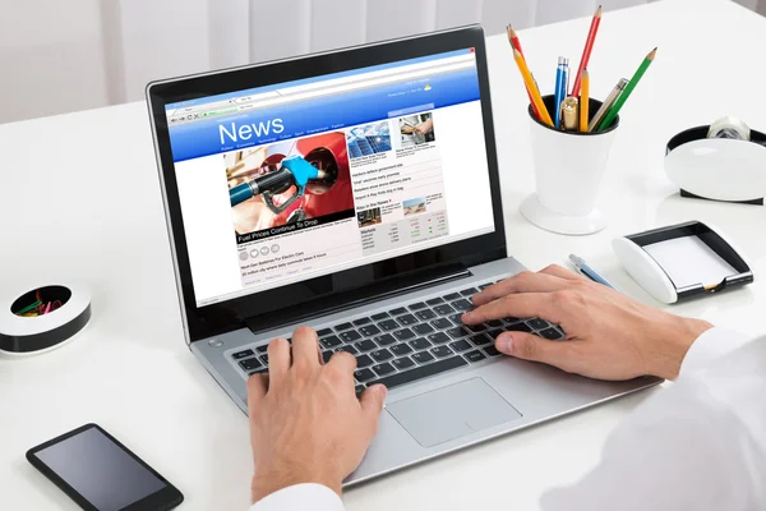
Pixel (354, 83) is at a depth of 1.2 m.
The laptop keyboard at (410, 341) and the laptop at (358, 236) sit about 0.1 m from each other.
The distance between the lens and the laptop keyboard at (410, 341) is 1.2 m.
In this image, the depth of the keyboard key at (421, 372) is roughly 1.2 m.
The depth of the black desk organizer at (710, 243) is 1.3 m.
